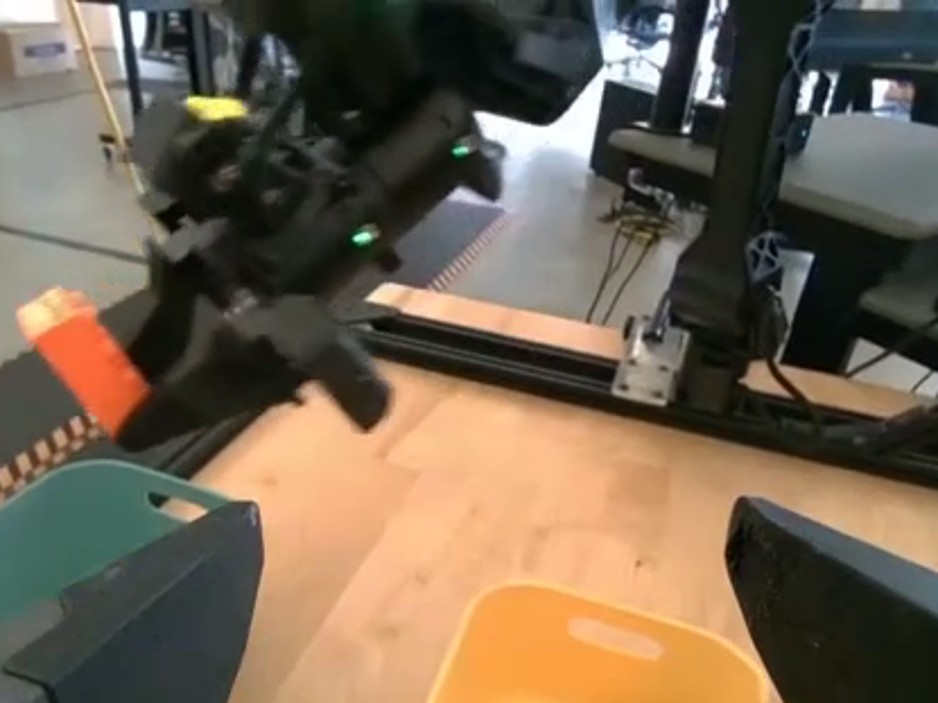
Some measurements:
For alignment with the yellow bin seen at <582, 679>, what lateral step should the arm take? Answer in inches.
right: 2.8 in
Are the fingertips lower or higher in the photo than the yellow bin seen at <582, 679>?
higher
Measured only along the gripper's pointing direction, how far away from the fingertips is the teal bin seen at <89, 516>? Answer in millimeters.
roughly 302 mm
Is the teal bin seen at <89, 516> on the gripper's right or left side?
left
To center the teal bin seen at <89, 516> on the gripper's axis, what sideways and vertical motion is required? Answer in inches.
left: 8.6 in, down: 6.2 in
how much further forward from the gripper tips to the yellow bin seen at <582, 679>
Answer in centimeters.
roughly 22.1 cm
